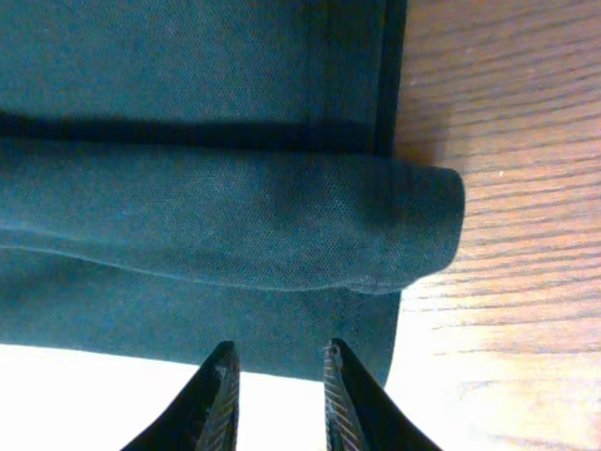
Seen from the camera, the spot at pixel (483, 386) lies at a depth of 17.3 cm.
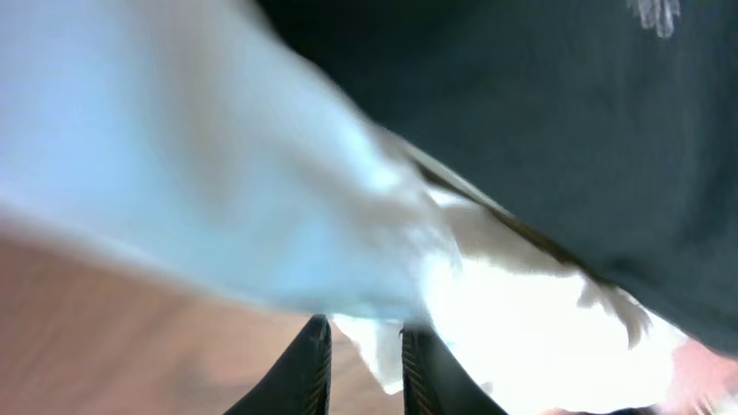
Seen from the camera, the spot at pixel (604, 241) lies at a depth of 11.6 cm.
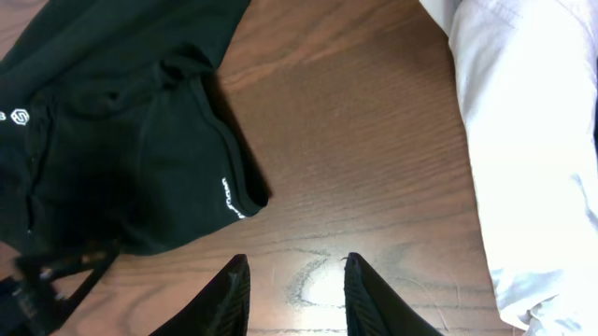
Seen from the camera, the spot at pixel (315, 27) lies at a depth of 27.9 cm.
